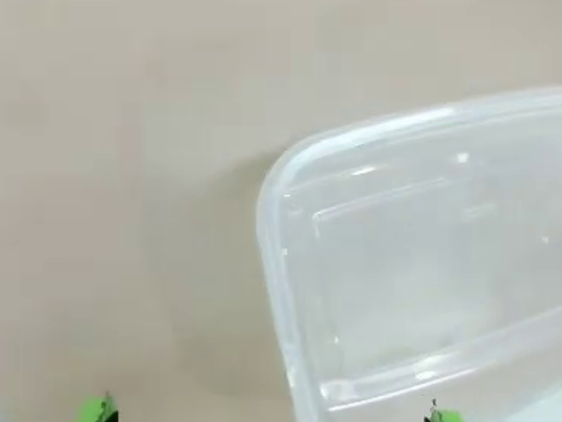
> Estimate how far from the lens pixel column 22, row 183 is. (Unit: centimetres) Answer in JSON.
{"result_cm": 31.2}
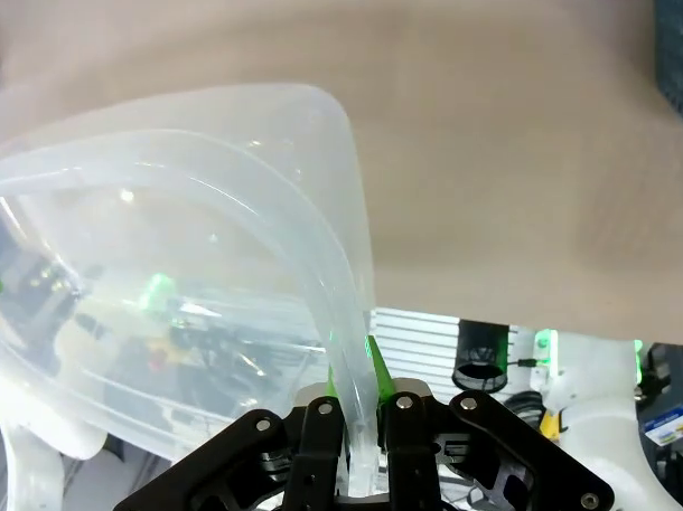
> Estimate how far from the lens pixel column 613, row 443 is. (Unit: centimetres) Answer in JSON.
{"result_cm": 36.6}
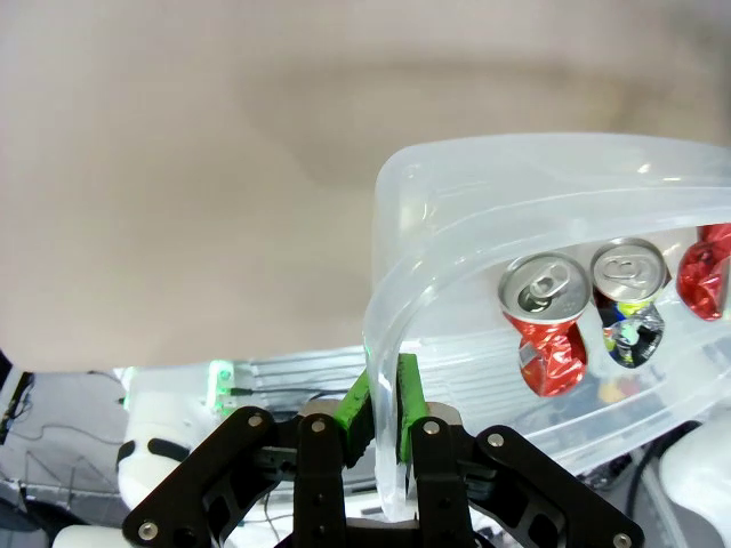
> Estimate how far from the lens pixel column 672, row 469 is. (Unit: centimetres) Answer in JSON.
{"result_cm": 44.5}
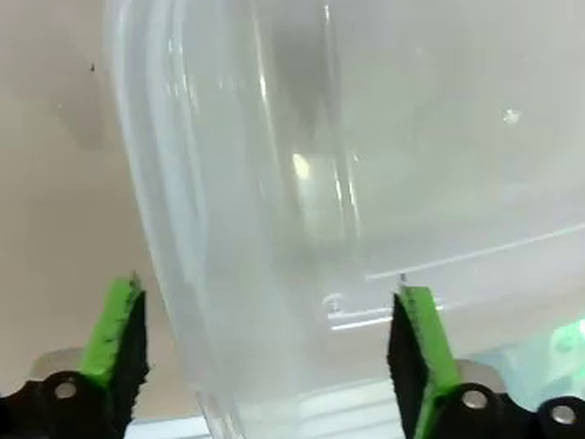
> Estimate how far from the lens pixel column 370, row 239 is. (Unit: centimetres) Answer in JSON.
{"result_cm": 22.0}
